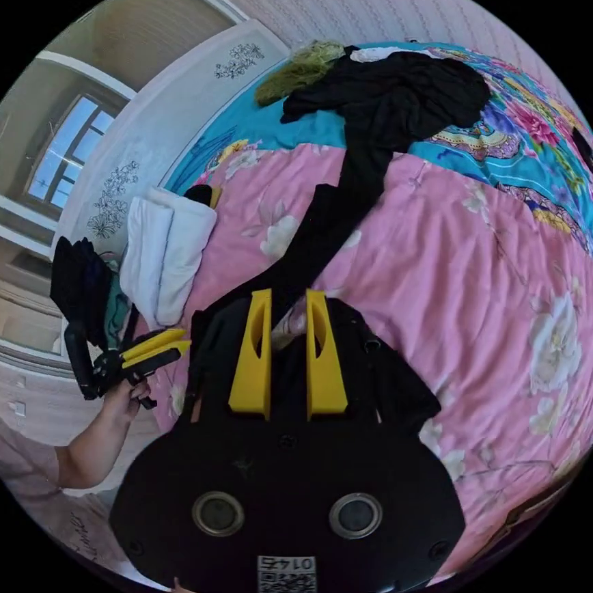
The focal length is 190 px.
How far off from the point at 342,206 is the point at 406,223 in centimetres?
9.4

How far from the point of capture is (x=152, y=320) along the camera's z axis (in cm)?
39.8

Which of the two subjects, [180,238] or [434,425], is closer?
[434,425]

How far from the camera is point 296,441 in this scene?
0.045 meters

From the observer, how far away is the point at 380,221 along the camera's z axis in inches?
9.13

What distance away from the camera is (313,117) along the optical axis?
0.384m

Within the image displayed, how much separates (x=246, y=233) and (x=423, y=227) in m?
0.315

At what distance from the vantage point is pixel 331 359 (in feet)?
0.249

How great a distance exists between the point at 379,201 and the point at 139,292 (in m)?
0.534

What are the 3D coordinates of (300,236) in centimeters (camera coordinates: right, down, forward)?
(0.7, -9.2, 28.7)

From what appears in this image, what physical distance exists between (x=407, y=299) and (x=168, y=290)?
0.472 m

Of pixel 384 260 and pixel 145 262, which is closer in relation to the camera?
pixel 384 260

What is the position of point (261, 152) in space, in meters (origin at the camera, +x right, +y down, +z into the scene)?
(-0.096, -0.398, 0.438)

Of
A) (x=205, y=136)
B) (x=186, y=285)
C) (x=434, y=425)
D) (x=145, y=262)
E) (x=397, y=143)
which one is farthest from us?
(x=205, y=136)

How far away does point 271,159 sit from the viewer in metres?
0.399

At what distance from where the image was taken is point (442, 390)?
16.5 cm

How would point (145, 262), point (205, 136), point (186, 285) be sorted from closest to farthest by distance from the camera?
point (145, 262), point (186, 285), point (205, 136)

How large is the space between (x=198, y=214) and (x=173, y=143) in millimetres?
902

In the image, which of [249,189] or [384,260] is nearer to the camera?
[384,260]

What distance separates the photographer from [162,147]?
709 millimetres

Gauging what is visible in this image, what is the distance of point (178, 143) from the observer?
752 millimetres

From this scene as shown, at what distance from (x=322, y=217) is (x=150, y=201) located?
393 mm

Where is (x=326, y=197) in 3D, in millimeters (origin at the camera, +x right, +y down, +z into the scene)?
(48, -153, 271)
